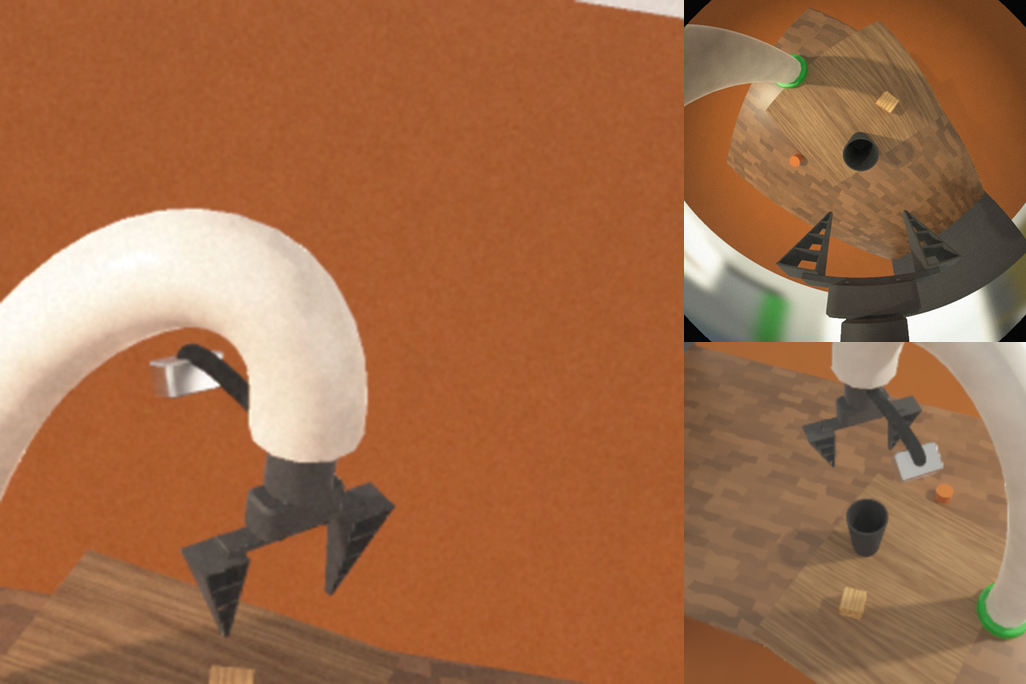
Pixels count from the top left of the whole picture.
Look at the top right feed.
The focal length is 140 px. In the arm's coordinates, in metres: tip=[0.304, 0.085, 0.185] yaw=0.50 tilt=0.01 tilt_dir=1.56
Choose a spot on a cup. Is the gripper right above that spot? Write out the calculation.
Cup: pixel (860, 153)
Spot straight below the gripper: (861, 147)
Offset right in the image ≈ -0.004 m
Offset up in the image ≈ -0.007 m
Image right, in the arm's axes = (cos(yaw), sin(yaw)) = (cos(0.50), sin(0.50)) = (0.878, 0.479)
Image up, in the arm's axes = (-sin(yaw), cos(yaw)) = (-0.479, 0.878)
Move = offset right · image right + offset up · image up = -0.004 · (0.878, 0.479) + (-0.007) · (-0.479, 0.878) = (0.000, -0.008) m
Target = tip + move = (0.304, 0.085) + (0.000, -0.008) = (0.304, 0.077) m
Distance to move = √(0.000² + (-0.008)²) = 0.008 m
Lined up (within 0.02 m)? 0.008 < 0.02, so yes
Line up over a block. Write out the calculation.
Block: pixel (887, 102)
Spot straight below the gripper: (861, 147)
Offset right in the image ≈ 0.055 m
Offset up in the image ≈ 0.113 m
Image right, in the arm's axes = (cos(yaw), sin(yaw)) = (cos(0.50), sin(0.50)) = (0.878, 0.479)
Image up, in the arm's axes = (-sin(yaw), cos(yaw)) = (-0.479, 0.878)
Move = offset right · image right + offset up · image up = 0.055 · (0.878, 0.479) + 0.113 · (-0.479, 0.878) = (-0.006, 0.126) m
Target = tip + move = (0.304, 0.085) + (-0.006, 0.126) = (0.298, 0.211) m
Distance to move = √((-0.006)² + 0.126²) = 0.126 m
Lined up to begin with (within 0.02 m)? 0.126 ≥ 0.02, so no
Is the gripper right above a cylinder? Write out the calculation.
Cylinder: pixel (796, 159)
Spot straight below the gripper: (861, 147)
Offset right in the image ≈ -0.176 m
Offset up in the image ≈ -0.022 m
Image right, in the arm's axes = (cos(yaw), sin(yaw)) = (cos(0.50), sin(0.50)) = (0.878, 0.479)
Image up, in the arm's axes = (-sin(yaw), cos(yaw)) = (-0.479, 0.878)
Move = offset right · image right + offset up · image up = -0.176 · (0.878, 0.479) + (-0.022) · (-0.479, 0.878) = (-0.144, -0.104) m
Target = tip + move = (0.304, 0.085) + (-0.144, -0.104) = (0.160, -0.019) m
Distance to move = √((-0.144)² + (-0.104)²) = 0.178 m
Lined up (within 0.02 m)? 0.178 ≥ 0.02, so no
